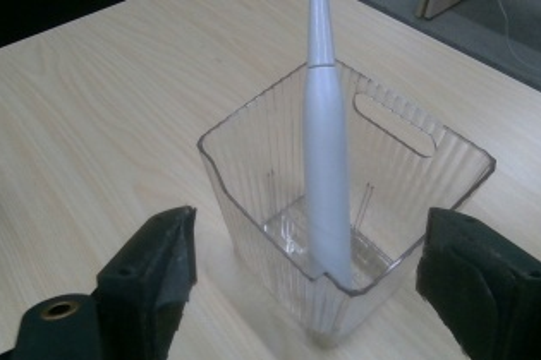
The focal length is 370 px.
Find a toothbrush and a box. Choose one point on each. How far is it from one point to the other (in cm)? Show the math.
Toothbrush: at (325, 155), depth ≈ 19.6 cm
Box: at (394, 187), depth ≈ 22.4 cm
Difference across the image ≈ 4.8 cm
Depth difference = 22.4 - 19.6 = 2.8 cm
Total distance = √(difference across the image² + depth difference²) = √(4.8² + 2.8²) = 5.6 cm
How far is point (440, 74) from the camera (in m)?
0.380
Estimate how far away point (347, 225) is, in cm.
20.5
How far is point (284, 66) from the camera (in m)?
0.393
